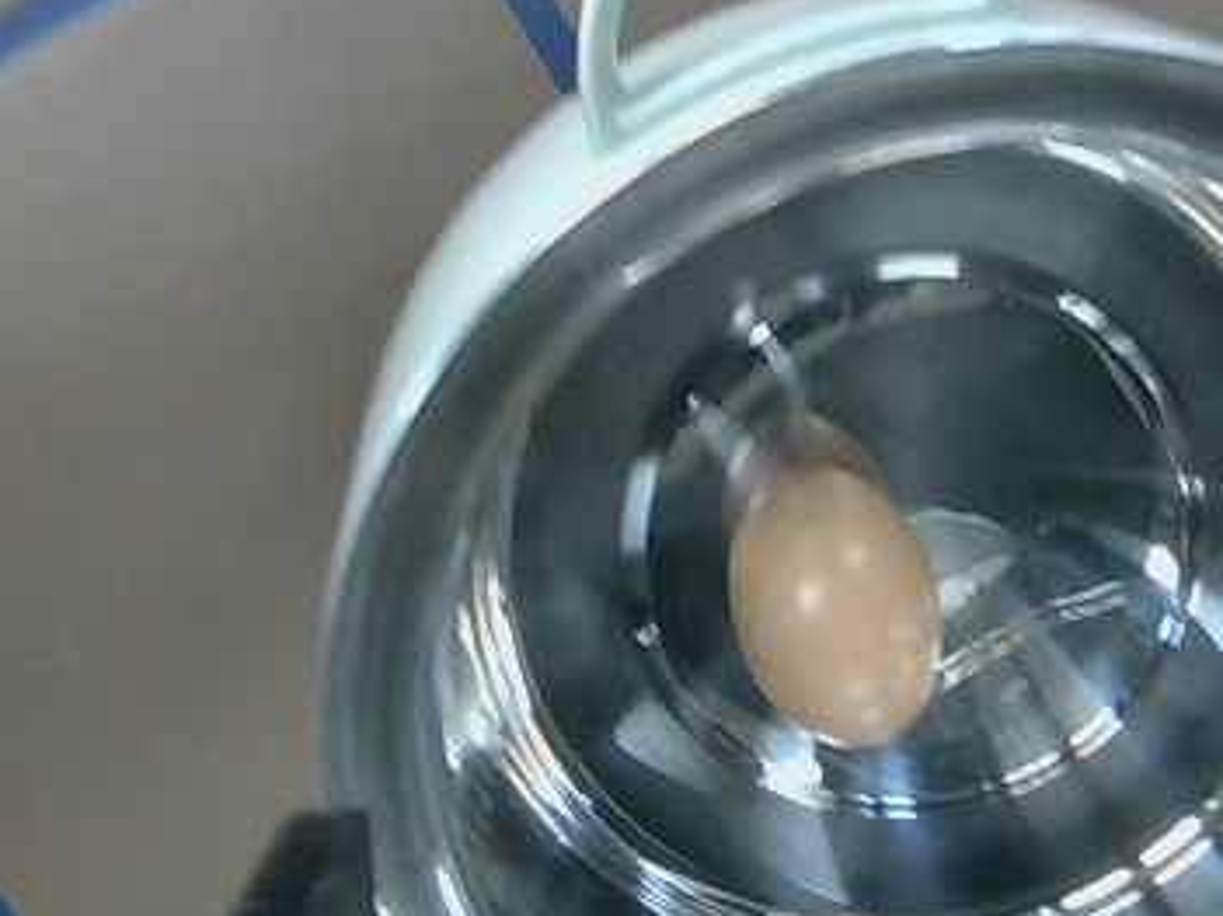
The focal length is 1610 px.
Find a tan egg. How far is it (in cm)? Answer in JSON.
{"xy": [834, 593], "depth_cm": 32.6}
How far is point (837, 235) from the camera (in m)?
0.347
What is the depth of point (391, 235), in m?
0.382
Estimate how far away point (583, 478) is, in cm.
35.2
